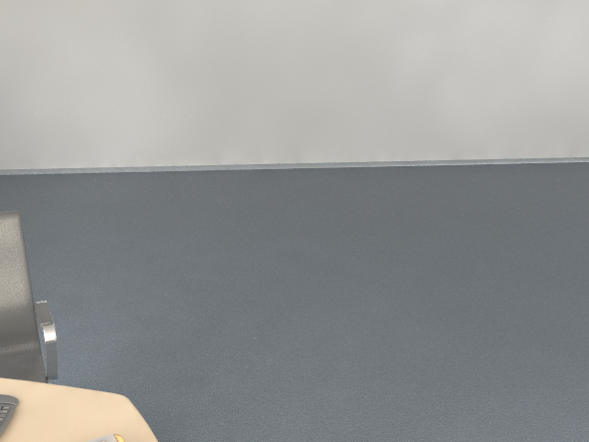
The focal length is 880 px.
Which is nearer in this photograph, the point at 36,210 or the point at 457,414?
the point at 457,414

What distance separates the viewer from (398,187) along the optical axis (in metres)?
6.48

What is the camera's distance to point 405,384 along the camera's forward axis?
4225 millimetres

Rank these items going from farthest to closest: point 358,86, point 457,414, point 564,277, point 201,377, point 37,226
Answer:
point 358,86
point 37,226
point 564,277
point 201,377
point 457,414

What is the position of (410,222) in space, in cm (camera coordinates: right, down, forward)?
(78, 1, 593)

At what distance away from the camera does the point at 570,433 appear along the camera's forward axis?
3876mm

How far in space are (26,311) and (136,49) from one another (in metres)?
3.22

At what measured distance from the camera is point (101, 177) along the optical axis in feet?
21.6

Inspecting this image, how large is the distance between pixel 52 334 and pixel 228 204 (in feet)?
9.91

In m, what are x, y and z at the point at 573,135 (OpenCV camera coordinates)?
(2.23, -0.68, 6.94)

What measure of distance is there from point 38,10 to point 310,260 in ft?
8.45

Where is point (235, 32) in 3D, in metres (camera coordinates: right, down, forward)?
(-0.41, -1.33, 6.35)

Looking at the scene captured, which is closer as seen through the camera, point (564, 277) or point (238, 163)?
point (564, 277)

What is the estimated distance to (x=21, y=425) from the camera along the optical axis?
110 inches

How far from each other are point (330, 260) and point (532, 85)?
2446 millimetres

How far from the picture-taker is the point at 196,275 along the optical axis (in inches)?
206

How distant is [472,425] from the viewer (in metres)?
3.93

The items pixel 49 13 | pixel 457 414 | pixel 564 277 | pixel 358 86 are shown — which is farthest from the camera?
pixel 358 86

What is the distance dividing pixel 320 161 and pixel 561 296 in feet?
7.95

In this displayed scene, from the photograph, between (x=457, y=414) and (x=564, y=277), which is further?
(x=564, y=277)

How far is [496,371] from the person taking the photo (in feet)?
14.2

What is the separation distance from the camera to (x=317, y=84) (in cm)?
657

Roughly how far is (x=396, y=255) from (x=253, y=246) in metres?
0.90
